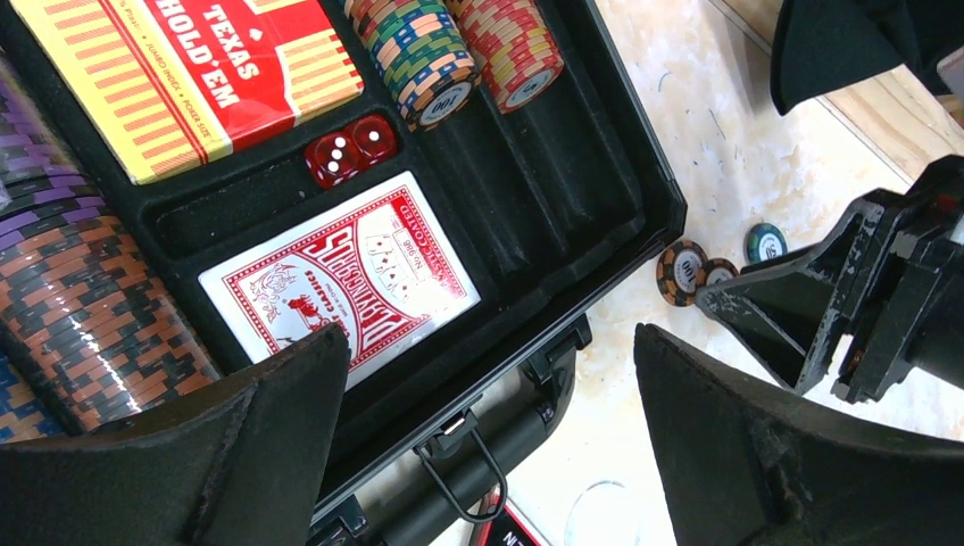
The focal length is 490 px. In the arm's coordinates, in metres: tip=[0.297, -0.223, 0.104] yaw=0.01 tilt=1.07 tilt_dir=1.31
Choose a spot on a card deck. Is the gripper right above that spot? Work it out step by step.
Card deck: at (352, 279)
Going straight down, the gripper lands at: (424, 338)
Error right in the picture ≈ -0.031 m
Error up in the picture ≈ 0.023 m
Picture right, in the arm's axes = (cos(yaw), sin(yaw)) = (cos(0.01), sin(0.01)) = (1.000, 0.010)
Picture up, in the arm's axes = (-sin(yaw), cos(yaw)) = (-0.010, 1.000)
Move = error right · picture right + error up · picture up = -0.031 · (1.000, 0.010) + 0.023 · (-0.010, 1.000) = (-0.031, 0.023) m
Goal = tip + move = (0.297, -0.223) + (-0.031, 0.023) = (0.266, -0.200) m
Distance to move = √((-0.031)² + 0.023²) = 0.039 m
Lined up (within 0.02 m)? 0.039 ≥ 0.02, so no
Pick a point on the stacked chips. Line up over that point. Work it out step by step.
Stacked chips: at (438, 57)
Going straight down, the gripper lands at: (424, 338)
Error right in the picture ≈ -0.005 m, after correcting for the viewing angle (in raw pixels, the point is right of the landing spot)
Error up in the picture ≈ 0.112 m
Picture right, in the arm's axes = (cos(yaw), sin(yaw)) = (cos(0.01), sin(0.01)) = (1.000, 0.010)
Picture up, in the arm's axes = (-sin(yaw), cos(yaw)) = (-0.010, 1.000)
Move = error right · picture right + error up · picture up = -0.005 · (1.000, 0.010) + 0.112 · (-0.010, 1.000) = (-0.006, 0.112) m
Goal = tip + move = (0.297, -0.223) + (-0.006, 0.112) = (0.291, -0.111) m
Distance to move = √((-0.006)² + 0.112²) = 0.112 m
Lined up before moving (within 0.02 m)? 0.112 ≥ 0.02, so no
